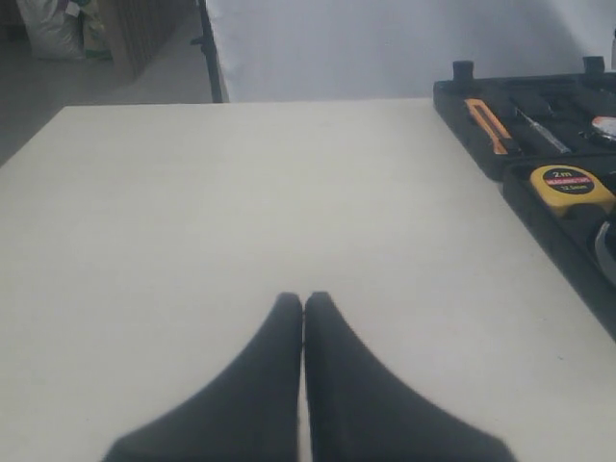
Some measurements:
Estimate the distance between the camera and pixel [165, 241]. Report lengths in inches. Round it. Spell it out.
Seventeen inches
Is pixel [91, 358] or is pixel [52, 224] the farther one from the camera?
Pixel [52, 224]
Is pixel [537, 166] at less than 34 inches from the camera? Return a boolean.
True
Which object, pixel [446, 110] or pixel [62, 288], has more distance to the camera?
Pixel [446, 110]
Camera distance of pixel [399, 141] in inches? Round it. Spell it out.
Twenty-one inches
Between pixel [62, 288] and pixel [52, 224], how far is it in inches? Round it. Spell it out.
Four inches
